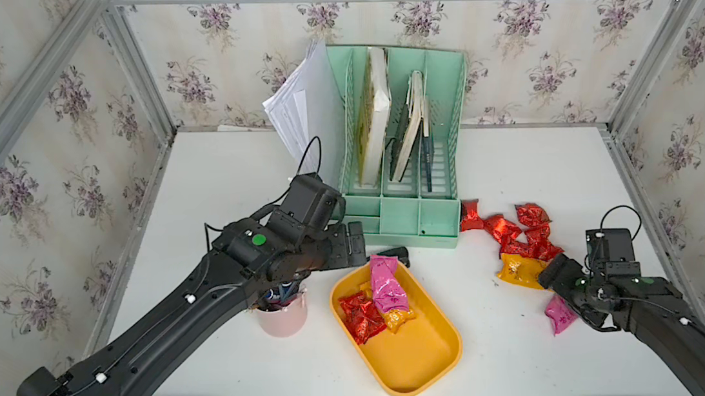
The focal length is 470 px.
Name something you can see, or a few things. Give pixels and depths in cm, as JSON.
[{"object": "dark notebooks in organizer", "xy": [413, 125], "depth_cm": 97.8}, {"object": "pink metal pen cup", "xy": [282, 319], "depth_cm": 88.3}, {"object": "white book in organizer", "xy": [377, 97], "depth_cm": 90.9}]
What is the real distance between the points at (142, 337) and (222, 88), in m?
0.839
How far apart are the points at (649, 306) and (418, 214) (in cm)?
47.5
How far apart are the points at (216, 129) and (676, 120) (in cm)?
111.6
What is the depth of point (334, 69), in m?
1.057
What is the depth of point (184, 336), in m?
0.449
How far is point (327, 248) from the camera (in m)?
0.674
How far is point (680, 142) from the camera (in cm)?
105.1
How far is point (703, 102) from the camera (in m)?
0.992
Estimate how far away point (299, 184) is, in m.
0.587
